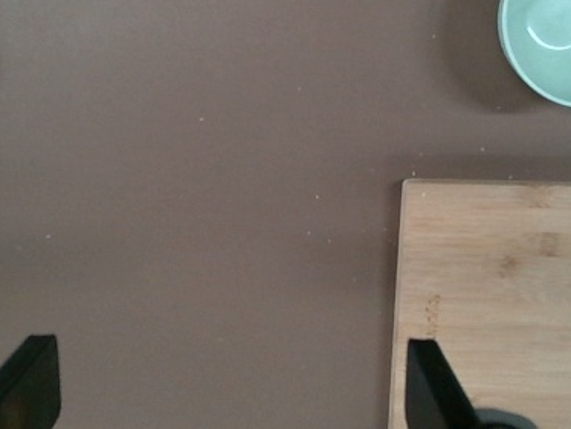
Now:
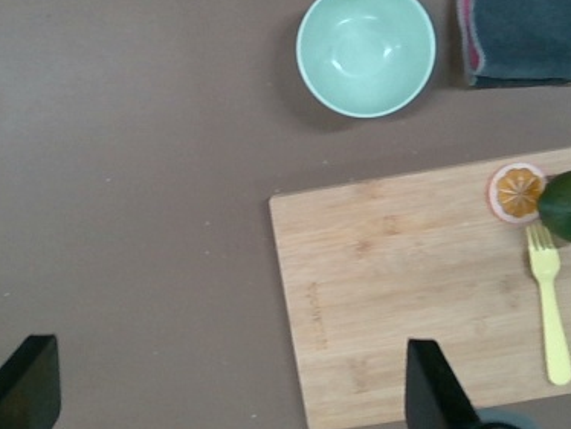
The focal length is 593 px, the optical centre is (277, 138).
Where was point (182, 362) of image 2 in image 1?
[250, 356]
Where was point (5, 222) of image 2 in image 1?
[60, 147]
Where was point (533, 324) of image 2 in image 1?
out of view
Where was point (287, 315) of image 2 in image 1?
[395, 327]
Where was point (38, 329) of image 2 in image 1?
[81, 284]
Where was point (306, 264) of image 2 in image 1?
[433, 272]
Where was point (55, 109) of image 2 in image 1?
[149, 15]
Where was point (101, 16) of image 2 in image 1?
out of view
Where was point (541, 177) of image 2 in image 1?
out of view
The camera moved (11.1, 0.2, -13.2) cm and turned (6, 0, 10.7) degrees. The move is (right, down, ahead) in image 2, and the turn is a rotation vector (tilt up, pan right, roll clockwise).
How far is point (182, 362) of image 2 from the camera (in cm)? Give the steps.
In image 1: (250, 356)
Lens distortion: small
With the camera's turn undone = (250, 356) rotated by (-6, 0, -10.7) degrees = (298, 431)
Shift in x = 298 - 182 = 116 px
Pixels from centre = 298 - 277 = 21 px
Depth = (focal length * move right - pixels from centre * move ahead) / shift = (593 * 11.1 - 21 * (-13.2)) / 116 = (6582.3 - (-277.2)) / 116 = 6859.5 / 116 = 59.1 cm
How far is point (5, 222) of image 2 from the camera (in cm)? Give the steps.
In image 1: (60, 147)
Lens distortion: small
With the camera's turn undone = (60, 147) rotated by (-6, 0, -10.7) degrees = (69, 250)
Shift in x = 69 - 5 = 64 px
Pixels from centre = 69 - 277 = -208 px
Depth = (focal length * move right - pixels from centre * move ahead) / shift = (593 * 11.1 - (-208) * (-13.2)) / 64 = (6582.3 - 2745.6) / 64 = 3836.7 / 64 = 59.9 cm
